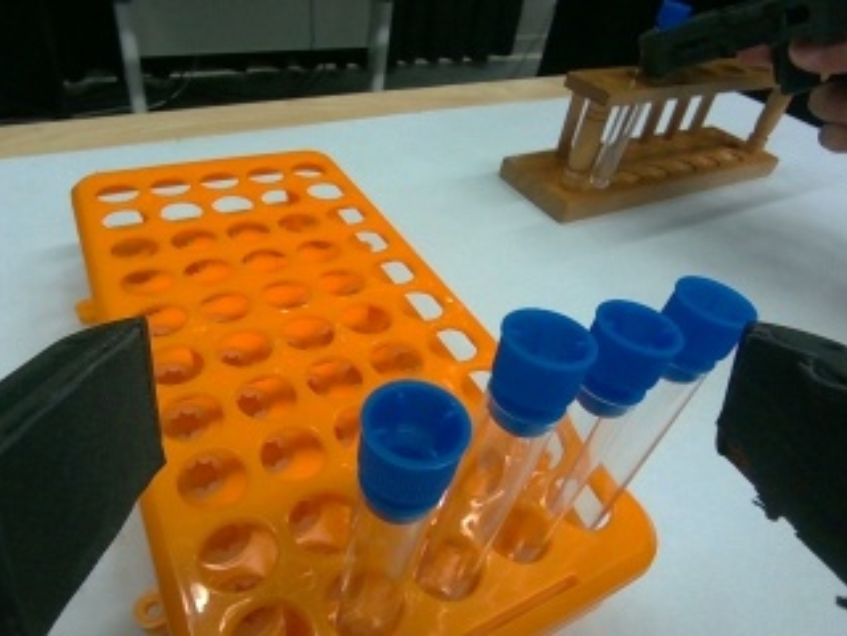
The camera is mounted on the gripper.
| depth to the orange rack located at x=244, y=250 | 9.1 in. |
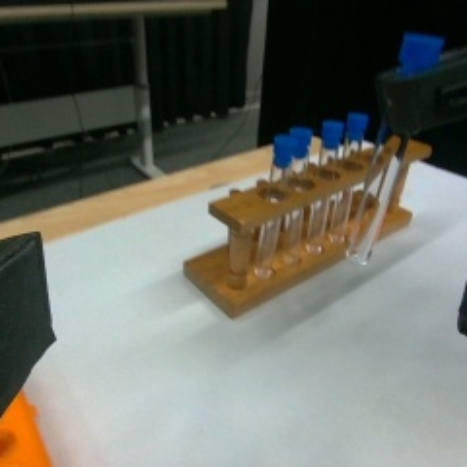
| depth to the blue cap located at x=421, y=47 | 6.9 in. |
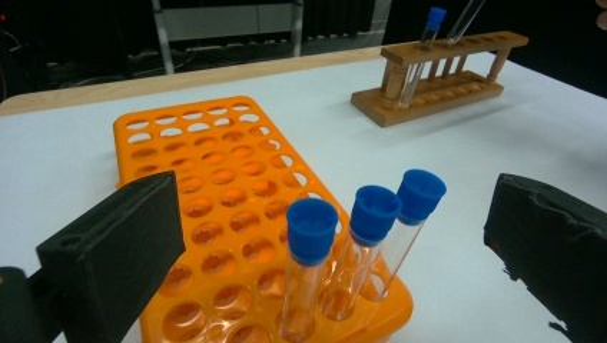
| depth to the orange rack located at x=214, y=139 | 9.9 in. |
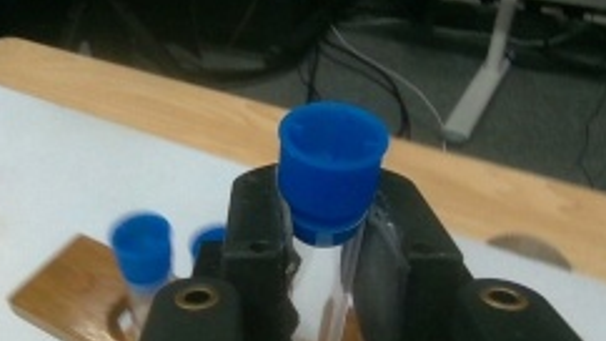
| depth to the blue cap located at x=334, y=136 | 2.8 in. |
